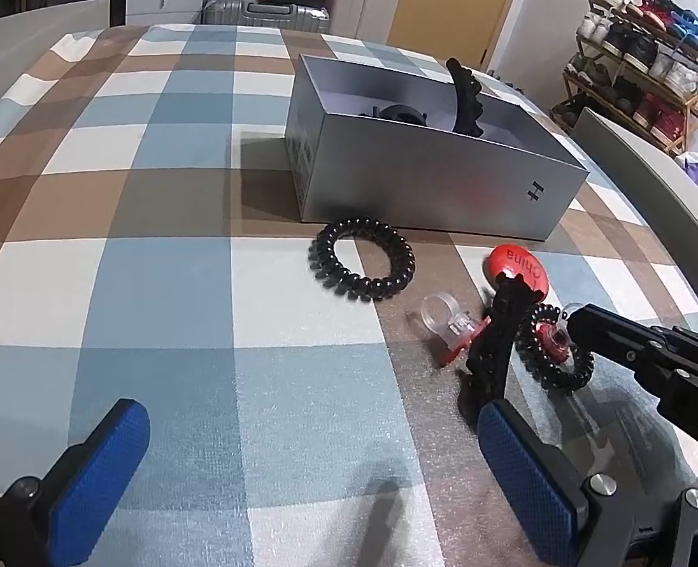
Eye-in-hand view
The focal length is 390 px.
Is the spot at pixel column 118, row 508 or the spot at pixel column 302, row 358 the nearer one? the spot at pixel column 118, row 508
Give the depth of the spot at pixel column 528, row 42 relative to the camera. around 74.7 inches
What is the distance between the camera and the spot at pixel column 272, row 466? around 4.7 inches
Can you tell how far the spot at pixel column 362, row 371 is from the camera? around 6.1 inches
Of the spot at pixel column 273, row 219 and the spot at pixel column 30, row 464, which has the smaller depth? the spot at pixel column 30, row 464
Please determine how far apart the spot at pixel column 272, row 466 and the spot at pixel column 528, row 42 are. around 103.2 inches
